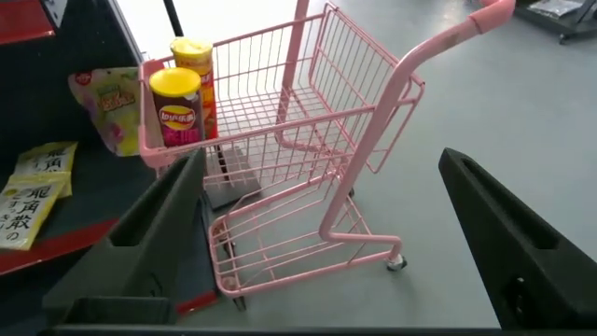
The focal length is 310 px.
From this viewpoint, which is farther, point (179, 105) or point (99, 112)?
point (99, 112)

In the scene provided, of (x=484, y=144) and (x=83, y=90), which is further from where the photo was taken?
(x=484, y=144)

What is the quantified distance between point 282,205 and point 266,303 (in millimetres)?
383

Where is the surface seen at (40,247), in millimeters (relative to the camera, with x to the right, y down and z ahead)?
(-512, 158, 611)

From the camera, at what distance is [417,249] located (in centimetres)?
117.7

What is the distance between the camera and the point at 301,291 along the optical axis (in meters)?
1.061

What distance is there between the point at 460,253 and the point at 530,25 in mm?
2256

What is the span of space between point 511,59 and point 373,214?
1.707 meters

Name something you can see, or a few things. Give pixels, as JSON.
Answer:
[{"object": "pink wire shopping cart", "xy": [374, 103]}]

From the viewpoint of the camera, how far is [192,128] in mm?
468

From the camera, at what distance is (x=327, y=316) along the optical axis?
1.011 metres

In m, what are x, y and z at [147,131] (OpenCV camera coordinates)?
(-0.247, -0.062, 0.506)

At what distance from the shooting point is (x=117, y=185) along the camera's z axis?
0.696 m

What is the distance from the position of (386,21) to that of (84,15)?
96.61 inches

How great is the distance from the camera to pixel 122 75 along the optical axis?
0.676m

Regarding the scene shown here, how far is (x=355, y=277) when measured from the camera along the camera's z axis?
1.102 meters

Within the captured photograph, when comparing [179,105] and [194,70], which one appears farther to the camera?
[194,70]

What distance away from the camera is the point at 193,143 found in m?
0.484
